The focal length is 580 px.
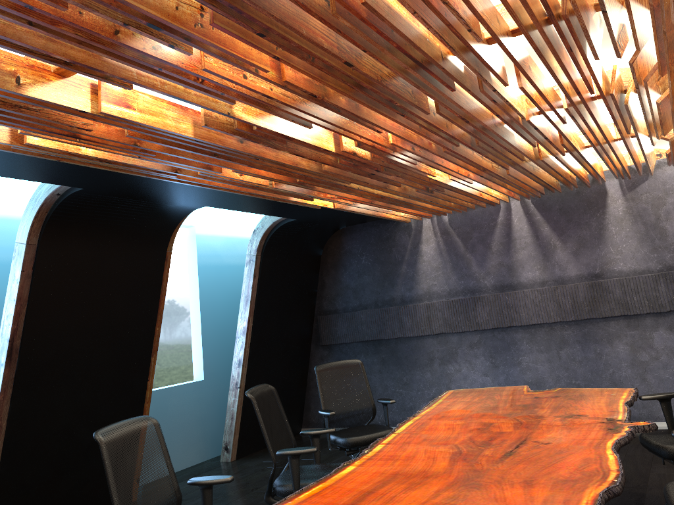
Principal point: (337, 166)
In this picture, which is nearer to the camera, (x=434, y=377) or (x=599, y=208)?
(x=599, y=208)

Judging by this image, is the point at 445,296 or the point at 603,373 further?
the point at 445,296

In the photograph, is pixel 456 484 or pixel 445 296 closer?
pixel 456 484

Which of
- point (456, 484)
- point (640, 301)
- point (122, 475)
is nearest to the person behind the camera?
point (456, 484)

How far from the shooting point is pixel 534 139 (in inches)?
199

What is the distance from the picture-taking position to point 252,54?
2830 millimetres

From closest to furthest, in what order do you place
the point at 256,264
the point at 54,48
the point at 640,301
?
the point at 54,48 < the point at 640,301 < the point at 256,264

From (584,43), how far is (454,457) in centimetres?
246

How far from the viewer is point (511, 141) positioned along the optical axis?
4927 millimetres

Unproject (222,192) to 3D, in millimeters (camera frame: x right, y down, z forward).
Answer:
(-1163, 275, 5880)

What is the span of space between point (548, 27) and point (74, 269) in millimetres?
4814

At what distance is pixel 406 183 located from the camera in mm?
5962

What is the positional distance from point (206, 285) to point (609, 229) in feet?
18.6

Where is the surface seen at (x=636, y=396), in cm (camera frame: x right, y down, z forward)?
(238, 183, 457)

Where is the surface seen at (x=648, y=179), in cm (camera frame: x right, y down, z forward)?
(385, 16, 715)

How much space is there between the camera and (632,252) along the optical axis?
23.3 ft

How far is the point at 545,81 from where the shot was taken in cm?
398

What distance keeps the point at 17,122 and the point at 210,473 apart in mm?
5700

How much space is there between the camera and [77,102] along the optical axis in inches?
124

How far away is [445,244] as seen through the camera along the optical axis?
27.4 feet

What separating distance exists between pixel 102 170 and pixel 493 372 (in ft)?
18.8

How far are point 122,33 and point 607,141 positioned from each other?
14.1 ft

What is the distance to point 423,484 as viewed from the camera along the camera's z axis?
2866 mm
